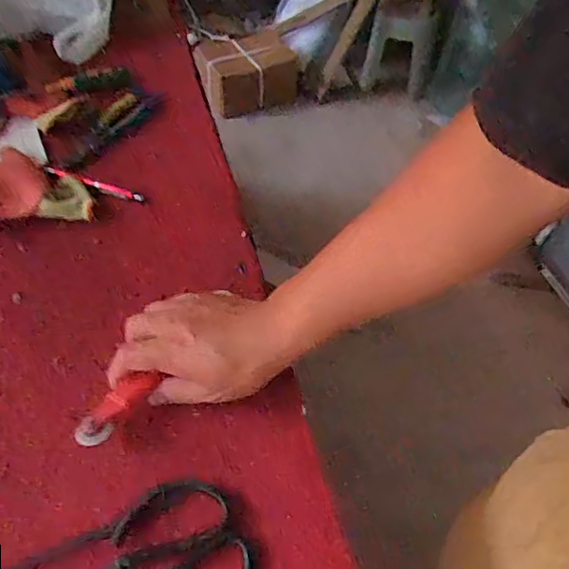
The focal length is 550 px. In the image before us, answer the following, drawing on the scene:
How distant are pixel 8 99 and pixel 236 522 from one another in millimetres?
665

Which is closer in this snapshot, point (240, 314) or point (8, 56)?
point (240, 314)

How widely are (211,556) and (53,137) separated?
603 millimetres

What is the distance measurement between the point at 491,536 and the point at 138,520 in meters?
0.348

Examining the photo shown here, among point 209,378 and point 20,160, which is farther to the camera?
point 20,160

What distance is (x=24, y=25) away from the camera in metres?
0.977

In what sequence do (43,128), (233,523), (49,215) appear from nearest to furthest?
(233,523), (49,215), (43,128)

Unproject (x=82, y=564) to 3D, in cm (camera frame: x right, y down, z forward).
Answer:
(-15.7, 21.8, 43.1)

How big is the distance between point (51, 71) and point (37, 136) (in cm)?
12.1

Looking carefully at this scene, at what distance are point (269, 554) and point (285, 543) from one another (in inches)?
0.61

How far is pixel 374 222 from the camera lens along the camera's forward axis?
17.49 inches

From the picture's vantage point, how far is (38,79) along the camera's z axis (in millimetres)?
808

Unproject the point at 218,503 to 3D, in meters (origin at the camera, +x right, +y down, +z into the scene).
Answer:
(-0.055, 0.184, 0.465)

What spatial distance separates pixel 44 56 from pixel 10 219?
1.112 ft

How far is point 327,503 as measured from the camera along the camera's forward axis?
471 millimetres

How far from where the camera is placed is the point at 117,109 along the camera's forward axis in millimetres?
775

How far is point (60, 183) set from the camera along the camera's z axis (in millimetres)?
695

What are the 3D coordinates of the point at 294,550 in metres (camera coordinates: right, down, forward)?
(0.008, 0.215, 0.447)

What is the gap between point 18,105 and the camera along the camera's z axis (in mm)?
796

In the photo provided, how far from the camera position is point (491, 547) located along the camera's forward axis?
55.3cm

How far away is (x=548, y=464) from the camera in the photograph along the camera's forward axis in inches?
20.41

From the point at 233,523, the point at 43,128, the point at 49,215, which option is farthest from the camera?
the point at 43,128

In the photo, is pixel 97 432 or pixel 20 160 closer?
pixel 97 432
